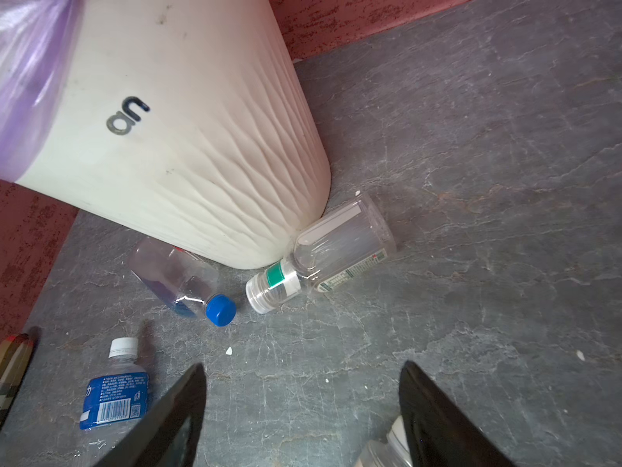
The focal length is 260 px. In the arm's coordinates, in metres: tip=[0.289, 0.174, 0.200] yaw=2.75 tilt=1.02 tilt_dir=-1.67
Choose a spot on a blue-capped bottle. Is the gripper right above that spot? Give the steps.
Blue-capped bottle: at (177, 275)
Spot straight below the gripper: (384, 375)
Gap right in the picture ≈ -0.216 m
Gap up in the picture ≈ 0.102 m
Picture right, in the arm's axes = (cos(yaw), sin(yaw)) = (cos(2.75), sin(2.75)) = (-0.924, 0.382)
Picture up, in the arm's axes = (-sin(yaw), cos(yaw)) = (-0.382, -0.924)
Move = gap right × picture right + gap up × picture up = -0.216 × (-0.924, 0.382) + 0.102 × (-0.382, -0.924) = (0.161, -0.177) m
Goal = tip + move = (0.289, 0.174) + (0.161, -0.177) = (0.450, -0.003) m
Distance to move = √(0.161² + (-0.177)²) = 0.239 m
Lined up (within 0.02 m)? 0.239 ≥ 0.02, so no
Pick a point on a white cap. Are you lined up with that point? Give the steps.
White cap: at (122, 345)
Spot straight below the gripper: (384, 375)
Gap right in the picture ≈ -0.312 m
Gap up in the picture ≈ 0.035 m
Picture right, in the arm's axes = (cos(yaw), sin(yaw)) = (cos(2.75), sin(2.75)) = (-0.924, 0.382)
Picture up, in the arm's axes = (-sin(yaw), cos(yaw)) = (-0.382, -0.924)
Move = gap right × picture right + gap up × picture up = -0.312 × (-0.924, 0.382) + 0.035 × (-0.382, -0.924) = (0.275, -0.152) m
Goal = tip + move = (0.289, 0.174) + (0.275, -0.152) = (0.564, 0.022) m
Distance to move = √(0.275² + (-0.152)²) = 0.314 m
Lined up (within 0.02 m)? 0.314 ≥ 0.02, so no
